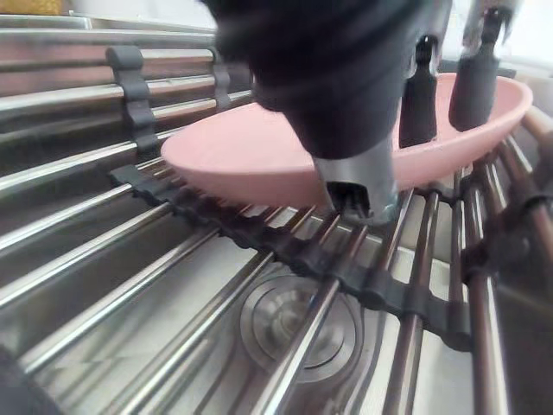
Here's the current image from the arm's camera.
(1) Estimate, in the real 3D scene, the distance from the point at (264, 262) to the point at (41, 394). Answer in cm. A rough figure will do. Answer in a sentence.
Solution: Taking depth into account, the point at (264, 262) and the point at (41, 394) are 10 centimetres apart.
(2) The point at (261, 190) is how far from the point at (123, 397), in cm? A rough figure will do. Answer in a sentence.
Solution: A string stretched from the point at (123, 397) to the point at (261, 190) would measure 9 centimetres.
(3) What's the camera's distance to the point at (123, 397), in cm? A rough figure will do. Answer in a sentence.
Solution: Measured from the camera, the point at (123, 397) is 7 centimetres away.
